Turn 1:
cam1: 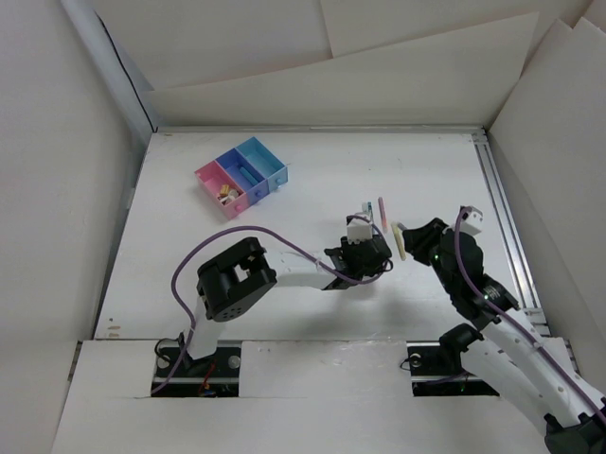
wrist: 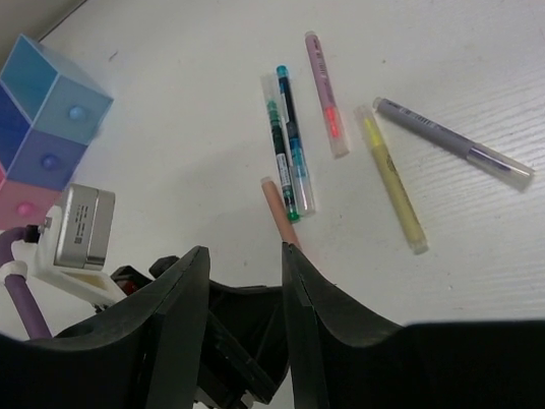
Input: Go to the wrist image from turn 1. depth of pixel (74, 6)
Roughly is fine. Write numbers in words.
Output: six hundred thirty-two millimetres
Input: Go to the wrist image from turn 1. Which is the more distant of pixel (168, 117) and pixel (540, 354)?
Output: pixel (168, 117)
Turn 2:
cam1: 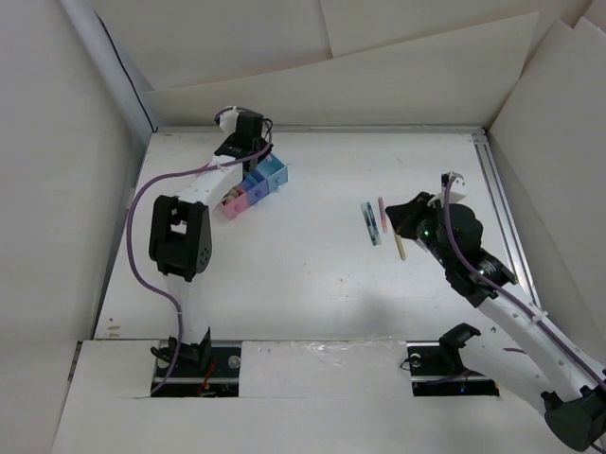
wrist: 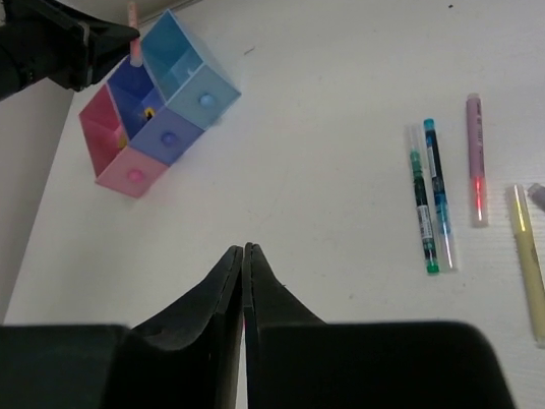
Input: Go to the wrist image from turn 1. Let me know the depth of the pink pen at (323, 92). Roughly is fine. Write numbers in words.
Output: three hundred thirty-five millimetres
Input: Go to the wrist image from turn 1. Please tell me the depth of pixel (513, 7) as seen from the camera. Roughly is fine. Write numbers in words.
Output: two hundred seventy-eight millimetres
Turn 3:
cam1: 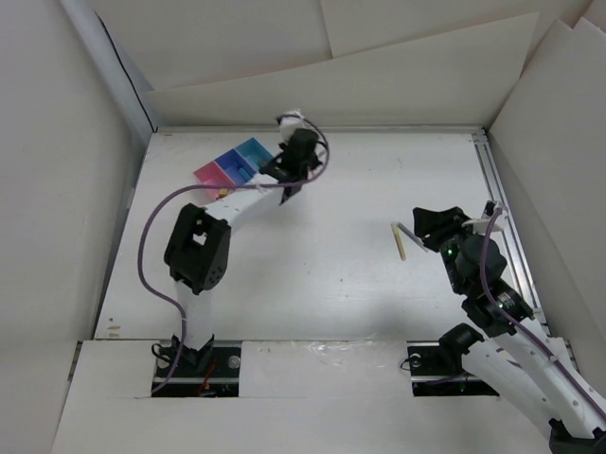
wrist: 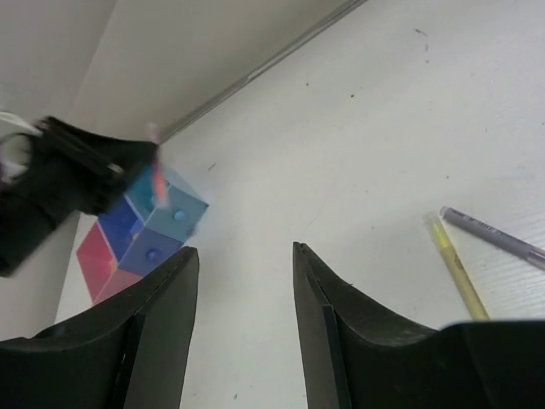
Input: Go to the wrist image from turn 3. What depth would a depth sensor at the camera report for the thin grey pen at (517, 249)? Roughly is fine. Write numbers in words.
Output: three hundred nineteen millimetres
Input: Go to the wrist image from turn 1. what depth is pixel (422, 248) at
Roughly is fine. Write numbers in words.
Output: two hundred seventy-nine millimetres
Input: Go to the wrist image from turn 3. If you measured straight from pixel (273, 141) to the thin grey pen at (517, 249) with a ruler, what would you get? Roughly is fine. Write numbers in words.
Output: three hundred fifty-two millimetres
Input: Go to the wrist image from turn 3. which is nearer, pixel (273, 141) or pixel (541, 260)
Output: pixel (541, 260)
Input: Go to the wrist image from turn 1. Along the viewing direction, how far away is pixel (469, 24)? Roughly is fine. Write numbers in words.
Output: two hundred ninety-one millimetres
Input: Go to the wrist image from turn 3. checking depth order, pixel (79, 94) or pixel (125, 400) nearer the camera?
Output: pixel (125, 400)
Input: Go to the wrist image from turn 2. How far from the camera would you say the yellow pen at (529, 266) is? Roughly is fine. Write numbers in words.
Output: three hundred millimetres
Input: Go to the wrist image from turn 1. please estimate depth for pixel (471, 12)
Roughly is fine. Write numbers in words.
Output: two hundred ninety-two millimetres
